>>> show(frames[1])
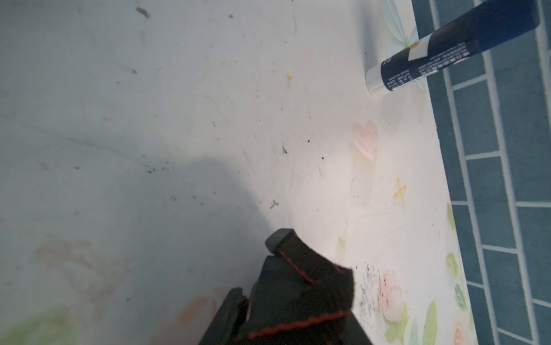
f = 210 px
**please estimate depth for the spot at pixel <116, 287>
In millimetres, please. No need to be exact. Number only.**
80

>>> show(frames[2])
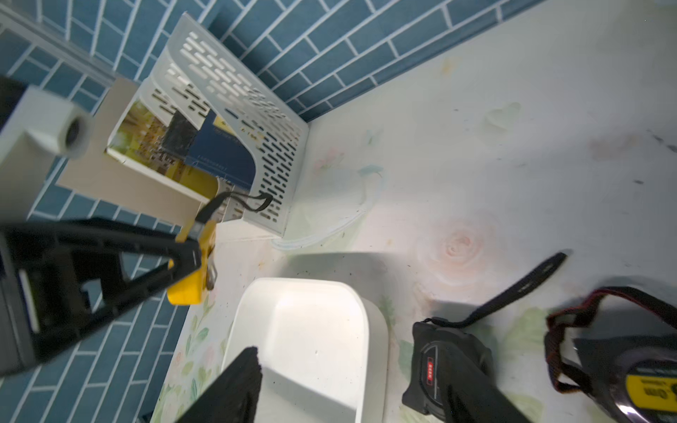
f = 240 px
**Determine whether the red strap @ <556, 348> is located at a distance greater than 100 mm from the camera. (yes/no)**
yes

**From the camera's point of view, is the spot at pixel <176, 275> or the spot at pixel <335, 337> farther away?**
spot at pixel <335, 337>

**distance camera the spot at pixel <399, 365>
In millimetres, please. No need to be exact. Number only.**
260

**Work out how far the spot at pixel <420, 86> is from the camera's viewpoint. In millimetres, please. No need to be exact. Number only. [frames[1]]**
249

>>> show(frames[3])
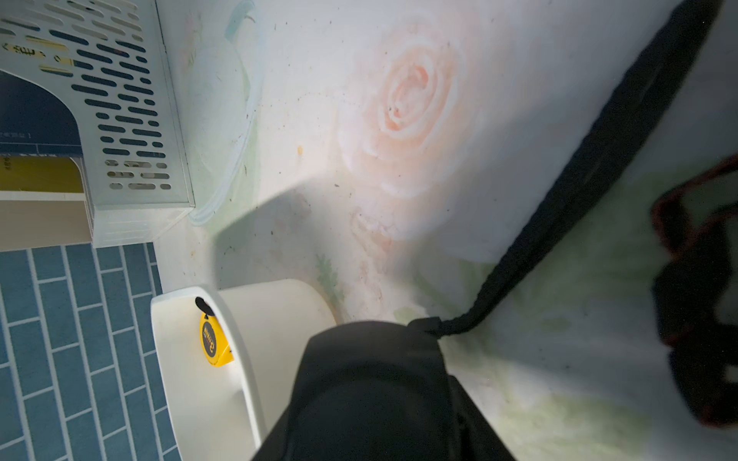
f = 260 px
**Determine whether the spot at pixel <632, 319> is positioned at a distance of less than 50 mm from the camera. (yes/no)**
no

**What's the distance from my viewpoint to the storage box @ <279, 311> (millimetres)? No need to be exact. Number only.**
144

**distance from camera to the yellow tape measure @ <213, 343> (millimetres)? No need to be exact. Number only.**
272

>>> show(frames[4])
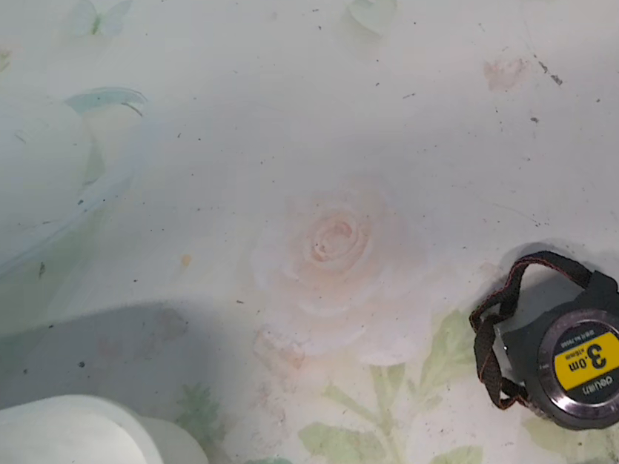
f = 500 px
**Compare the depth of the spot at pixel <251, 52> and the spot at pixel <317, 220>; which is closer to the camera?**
spot at pixel <317, 220>

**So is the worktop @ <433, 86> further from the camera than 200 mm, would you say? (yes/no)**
yes

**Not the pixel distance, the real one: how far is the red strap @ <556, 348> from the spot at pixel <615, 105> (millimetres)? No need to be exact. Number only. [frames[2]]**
222

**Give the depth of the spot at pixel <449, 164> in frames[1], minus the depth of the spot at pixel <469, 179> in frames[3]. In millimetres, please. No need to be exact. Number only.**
197

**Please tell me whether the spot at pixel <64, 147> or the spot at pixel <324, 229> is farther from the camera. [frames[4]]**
spot at pixel <64, 147>

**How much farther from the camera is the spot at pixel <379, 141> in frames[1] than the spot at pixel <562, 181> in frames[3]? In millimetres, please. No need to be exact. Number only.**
105

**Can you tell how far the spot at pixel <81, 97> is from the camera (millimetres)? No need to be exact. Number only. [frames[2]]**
563

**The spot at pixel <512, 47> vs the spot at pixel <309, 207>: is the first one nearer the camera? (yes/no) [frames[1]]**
no

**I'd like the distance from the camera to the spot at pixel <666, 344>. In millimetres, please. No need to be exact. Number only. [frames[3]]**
64

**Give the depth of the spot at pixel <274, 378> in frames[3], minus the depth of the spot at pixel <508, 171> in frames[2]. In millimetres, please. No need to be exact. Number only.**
-142

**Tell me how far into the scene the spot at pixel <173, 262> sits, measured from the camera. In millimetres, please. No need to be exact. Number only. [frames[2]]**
144

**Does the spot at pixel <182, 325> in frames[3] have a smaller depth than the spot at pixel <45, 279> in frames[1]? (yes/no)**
no

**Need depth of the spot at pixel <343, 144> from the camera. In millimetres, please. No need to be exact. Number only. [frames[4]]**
327

